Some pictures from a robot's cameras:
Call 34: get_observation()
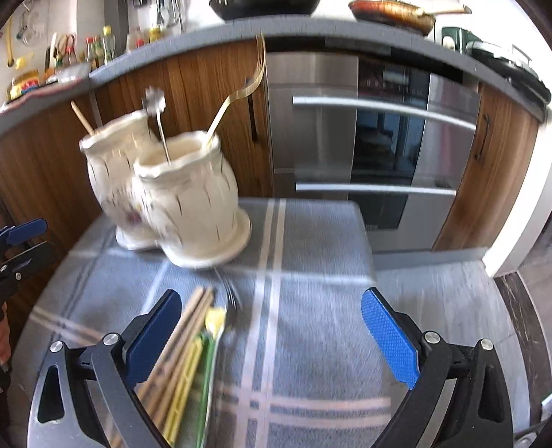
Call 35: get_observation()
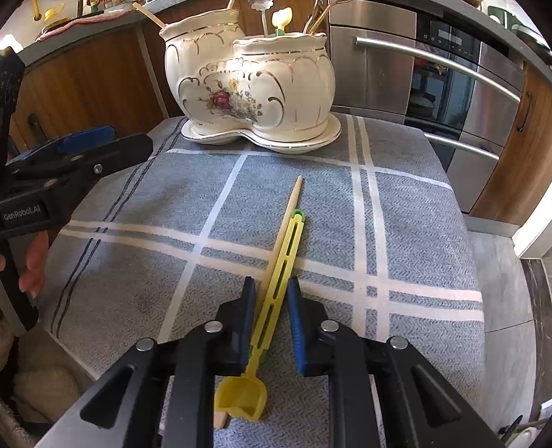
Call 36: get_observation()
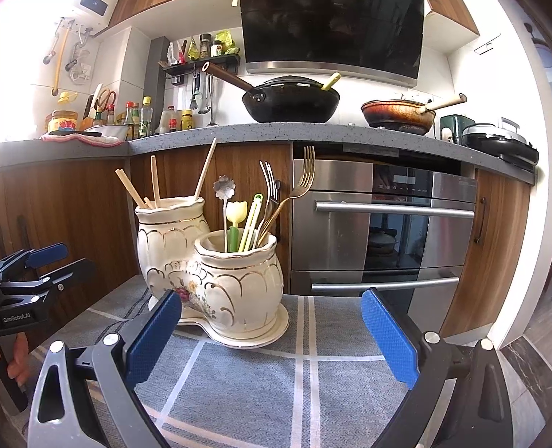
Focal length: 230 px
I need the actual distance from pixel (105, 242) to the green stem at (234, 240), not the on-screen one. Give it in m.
Best guess: 0.464 m.
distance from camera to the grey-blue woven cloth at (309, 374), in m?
It's 0.183 m away.
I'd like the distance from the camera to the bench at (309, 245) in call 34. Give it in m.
Estimated at 0.241 m.
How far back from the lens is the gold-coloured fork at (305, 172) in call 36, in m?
0.239 m or so.
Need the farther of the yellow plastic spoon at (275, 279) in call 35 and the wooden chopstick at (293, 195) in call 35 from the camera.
It would be the wooden chopstick.
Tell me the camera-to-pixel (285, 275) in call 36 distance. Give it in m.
Its depth is about 0.592 m.
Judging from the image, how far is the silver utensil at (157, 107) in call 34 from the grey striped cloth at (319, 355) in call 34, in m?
Estimated: 0.273 m.
